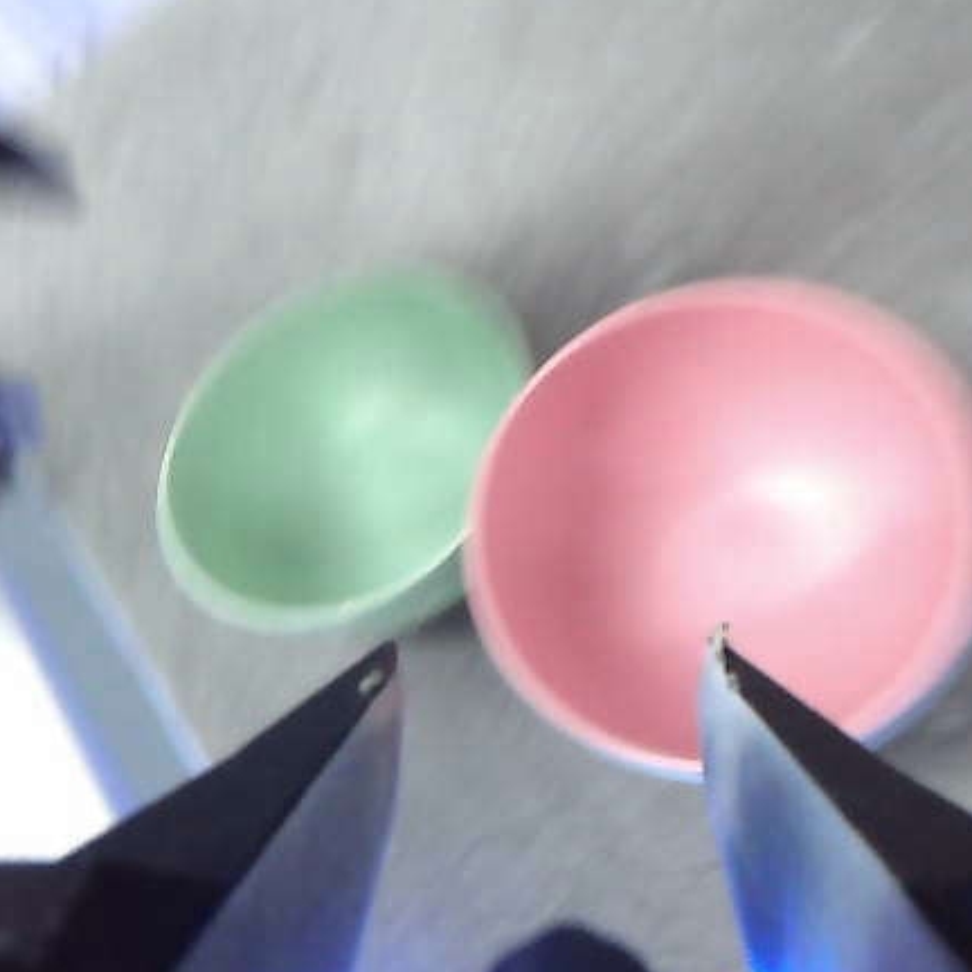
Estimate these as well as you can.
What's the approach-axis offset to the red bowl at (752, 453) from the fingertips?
~232 millimetres

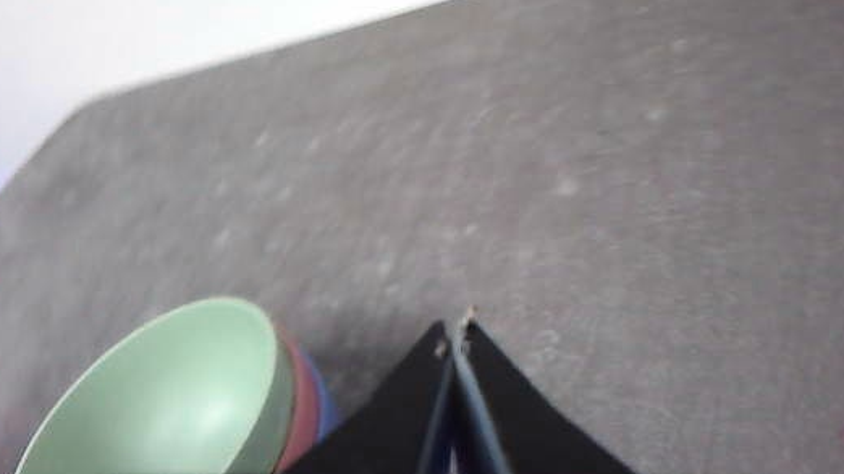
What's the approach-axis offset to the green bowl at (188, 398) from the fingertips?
~248 millimetres

